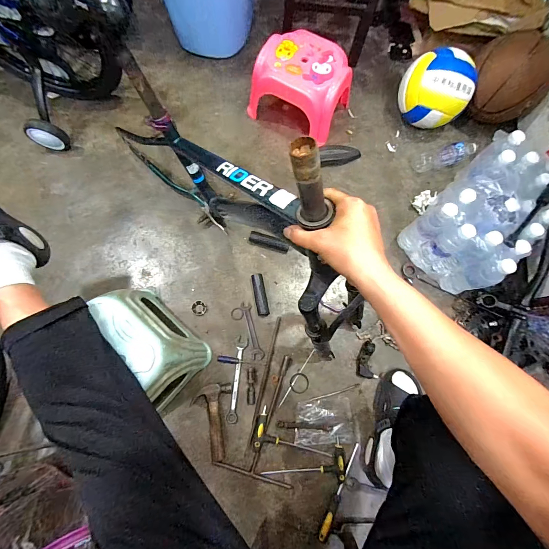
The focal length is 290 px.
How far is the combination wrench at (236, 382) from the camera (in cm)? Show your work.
Edges: (241, 336), (229, 424)
Real span parallel to the image plane ≈ 23.5 cm
Span in the image = √((241 − 229)² + (424 − 336)²) = 89 px
Distance = focal length × real span / span in the image = 290 × 23.5 / 89 = 76.6 cm
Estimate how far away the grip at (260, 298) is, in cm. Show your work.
Edges: (256, 274), (264, 317)
Real span parallel to the image plane ≈ 12.3 cm
Span in the image = √((264 − 256)² + (317 − 274)²) = 44 px
Distance = focal length × real span / span in the image = 290 × 12.3 / 44 = 81.1 cm
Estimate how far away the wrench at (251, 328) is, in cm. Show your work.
Edges: (244, 303), (259, 360)
Real span parallel to the image plane ≈ 16.1 cm
Span in the image = √((259 − 244)² + (360 − 303)²) = 59 px
Distance = focal length × real span / span in the image = 290 × 16.1 / 59 = 79.1 cm
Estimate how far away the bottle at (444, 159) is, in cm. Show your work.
Edges: (412, 168), (476, 145)
Real span parallel to the image plane ≈ 21.7 cm
Span in the image = √((476 − 412)² + (168 − 145)²) = 68 px
Distance = focal length × real span / span in the image = 290 × 21.7 / 68 = 92.5 cm
